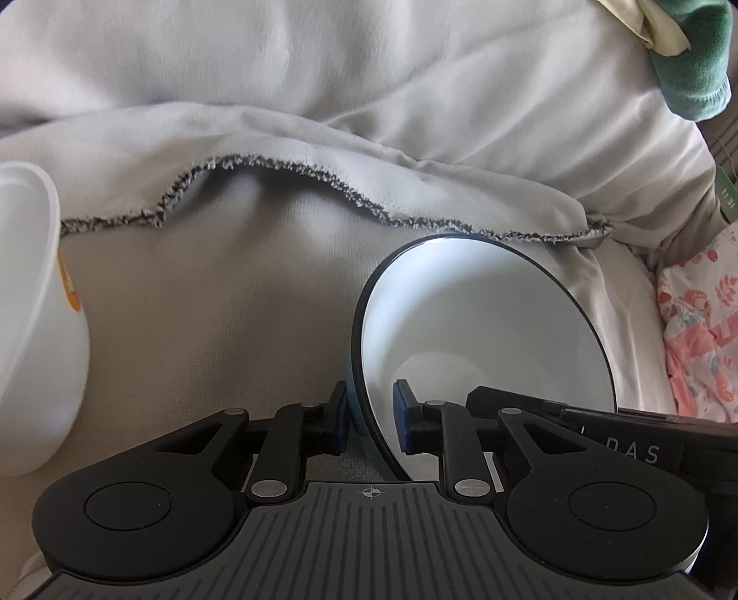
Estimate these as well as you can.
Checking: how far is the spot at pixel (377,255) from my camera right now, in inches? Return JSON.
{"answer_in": 9.0}
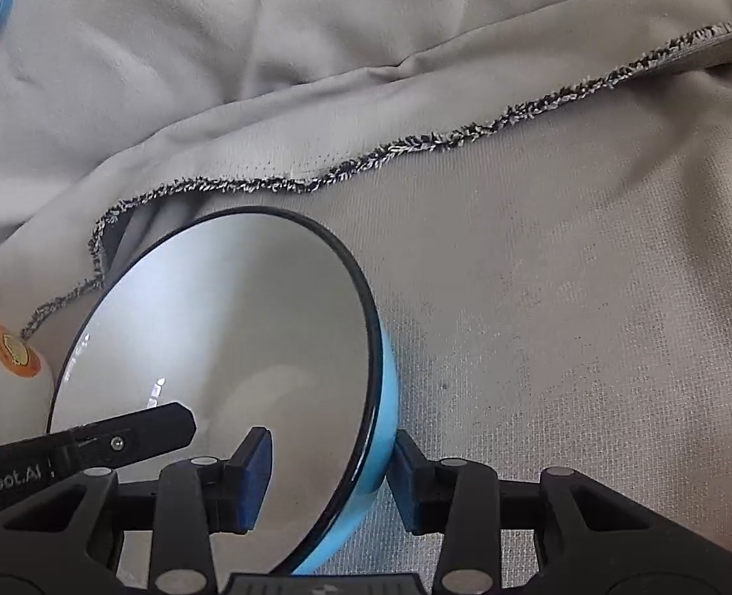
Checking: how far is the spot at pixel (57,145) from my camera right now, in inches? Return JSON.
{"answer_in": 12.7}
